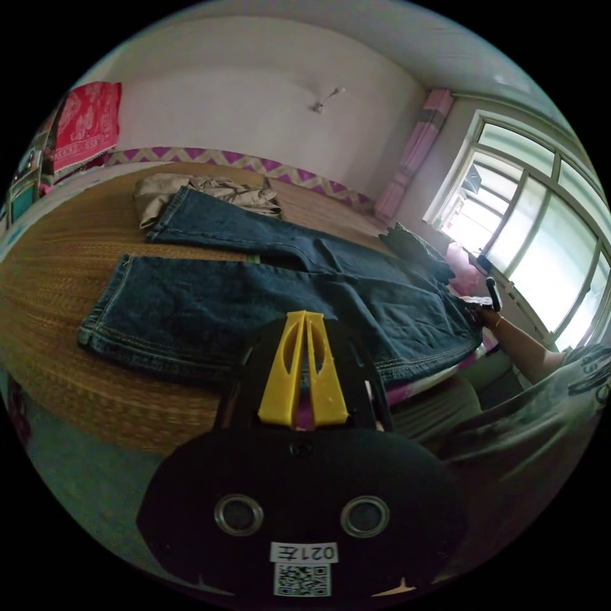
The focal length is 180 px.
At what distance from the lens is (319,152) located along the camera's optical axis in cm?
144.3

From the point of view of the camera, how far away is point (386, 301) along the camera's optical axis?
39.1cm

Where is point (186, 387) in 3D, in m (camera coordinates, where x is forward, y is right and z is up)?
(0.131, -0.109, -0.070)

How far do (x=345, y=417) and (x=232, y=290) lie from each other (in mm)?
223

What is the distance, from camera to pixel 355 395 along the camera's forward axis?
0.223ft

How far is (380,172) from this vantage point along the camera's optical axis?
1671mm

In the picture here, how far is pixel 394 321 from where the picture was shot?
1.186ft

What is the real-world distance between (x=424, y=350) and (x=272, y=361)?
370 millimetres

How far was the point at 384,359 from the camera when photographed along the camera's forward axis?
0.250 m

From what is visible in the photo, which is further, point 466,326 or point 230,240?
point 466,326

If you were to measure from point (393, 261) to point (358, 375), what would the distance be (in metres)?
0.709

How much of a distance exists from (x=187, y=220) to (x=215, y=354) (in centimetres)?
32.6

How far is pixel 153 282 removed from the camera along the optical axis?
0.185m

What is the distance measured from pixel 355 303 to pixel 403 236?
2.248ft

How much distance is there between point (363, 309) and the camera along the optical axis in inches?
12.80

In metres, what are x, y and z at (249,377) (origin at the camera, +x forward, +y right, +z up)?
(0.075, -0.026, -0.030)

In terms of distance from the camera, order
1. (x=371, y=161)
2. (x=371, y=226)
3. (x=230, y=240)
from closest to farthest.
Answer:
(x=230, y=240) → (x=371, y=226) → (x=371, y=161)

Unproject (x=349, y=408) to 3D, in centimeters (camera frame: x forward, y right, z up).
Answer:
(6.4, 1.6, -3.9)

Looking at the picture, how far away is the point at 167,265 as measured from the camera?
21.2cm

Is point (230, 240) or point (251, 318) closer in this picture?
point (251, 318)

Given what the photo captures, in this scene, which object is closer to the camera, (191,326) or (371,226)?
(191,326)

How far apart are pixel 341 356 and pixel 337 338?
0.53 inches

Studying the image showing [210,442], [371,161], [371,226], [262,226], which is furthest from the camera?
[371,161]
